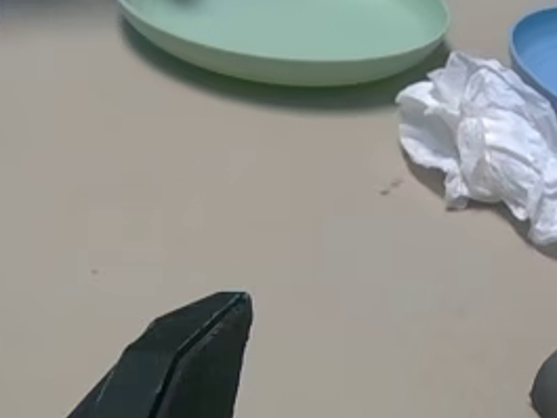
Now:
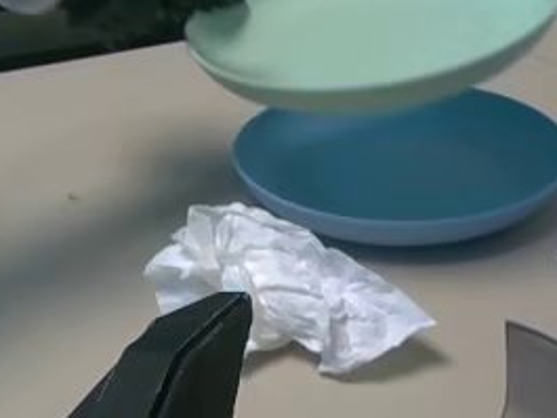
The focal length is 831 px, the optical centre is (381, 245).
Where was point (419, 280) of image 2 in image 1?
out of view
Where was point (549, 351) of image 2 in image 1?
out of view
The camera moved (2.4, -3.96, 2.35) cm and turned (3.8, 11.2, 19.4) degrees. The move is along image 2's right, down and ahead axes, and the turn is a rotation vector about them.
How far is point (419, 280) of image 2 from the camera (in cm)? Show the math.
Match in image 1: out of view, so can't triangulate
Depth by eye ≈ 39.2 cm
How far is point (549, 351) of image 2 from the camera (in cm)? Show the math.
Match in image 1: out of view, so can't triangulate
Depth by eye ≈ 26.8 cm
